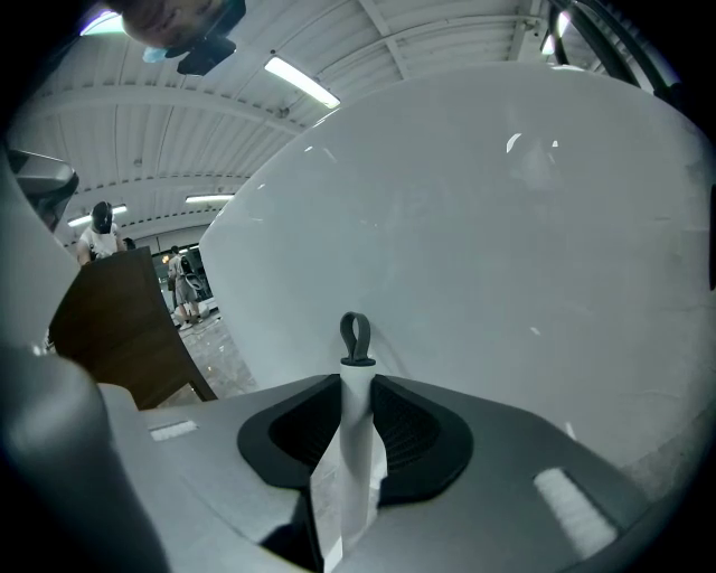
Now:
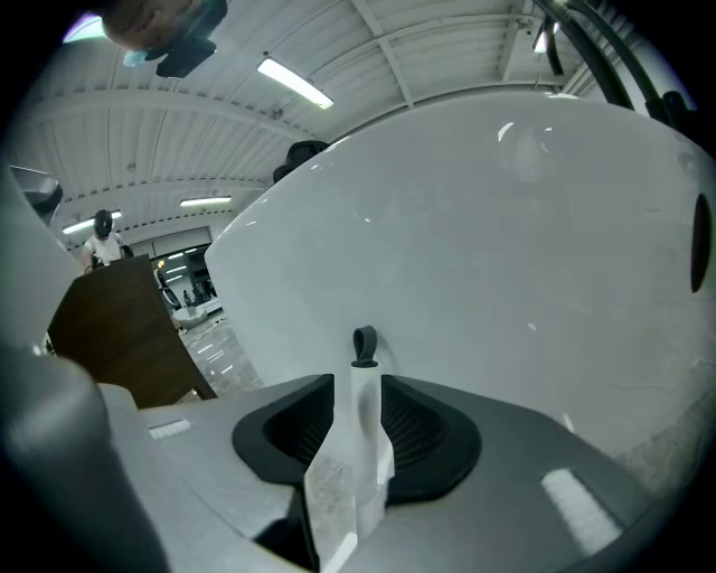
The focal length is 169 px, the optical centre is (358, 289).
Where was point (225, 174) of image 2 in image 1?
[231, 171]
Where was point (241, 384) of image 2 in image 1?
[238, 380]
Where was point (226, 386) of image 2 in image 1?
[223, 382]
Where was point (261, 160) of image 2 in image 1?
[267, 159]
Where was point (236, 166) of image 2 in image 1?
[242, 164]
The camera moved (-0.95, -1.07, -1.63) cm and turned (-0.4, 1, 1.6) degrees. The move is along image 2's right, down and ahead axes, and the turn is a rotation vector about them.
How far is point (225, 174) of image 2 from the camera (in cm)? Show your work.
In image 1: (231, 171)
Lens distortion: too large to triangulate
Estimated depth: about 247.2 cm
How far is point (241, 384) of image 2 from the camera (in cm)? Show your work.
In image 1: (238, 380)
Lens distortion: too large to triangulate
Estimated depth: about 74.7 cm
